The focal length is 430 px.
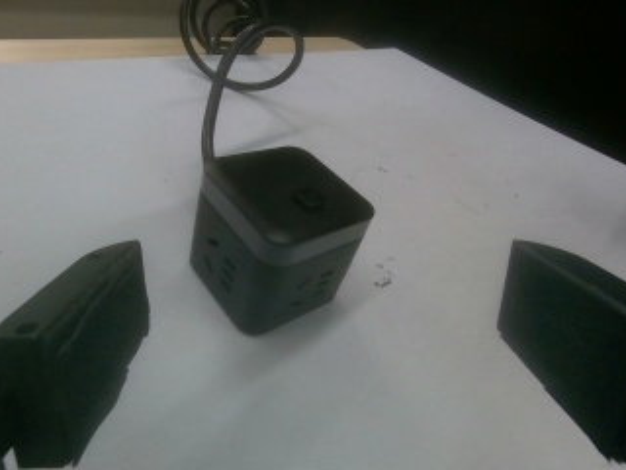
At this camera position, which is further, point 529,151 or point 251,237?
point 529,151

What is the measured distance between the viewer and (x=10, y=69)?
0.296m

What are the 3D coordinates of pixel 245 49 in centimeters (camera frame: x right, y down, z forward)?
(-7.3, -19.9, 45.2)

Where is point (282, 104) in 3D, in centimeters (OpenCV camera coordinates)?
(-2.8, -11.7, 38.1)

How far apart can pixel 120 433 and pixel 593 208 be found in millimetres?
425

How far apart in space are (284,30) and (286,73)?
0.062m

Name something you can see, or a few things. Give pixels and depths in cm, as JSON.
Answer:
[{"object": "cube", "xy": [282, 235], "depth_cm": 15.6}]

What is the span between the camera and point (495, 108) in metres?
0.549

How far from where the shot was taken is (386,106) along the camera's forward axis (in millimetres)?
451

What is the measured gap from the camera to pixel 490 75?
0.747 meters

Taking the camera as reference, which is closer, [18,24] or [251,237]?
[251,237]

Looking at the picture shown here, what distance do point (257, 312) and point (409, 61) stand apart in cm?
53.4

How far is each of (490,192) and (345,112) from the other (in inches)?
5.86

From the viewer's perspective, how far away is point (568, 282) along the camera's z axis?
0.085 m

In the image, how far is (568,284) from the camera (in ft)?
0.278

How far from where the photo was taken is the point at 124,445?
0.457 feet

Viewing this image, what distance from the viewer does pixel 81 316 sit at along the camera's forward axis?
0.060 meters

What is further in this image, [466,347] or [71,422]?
[466,347]
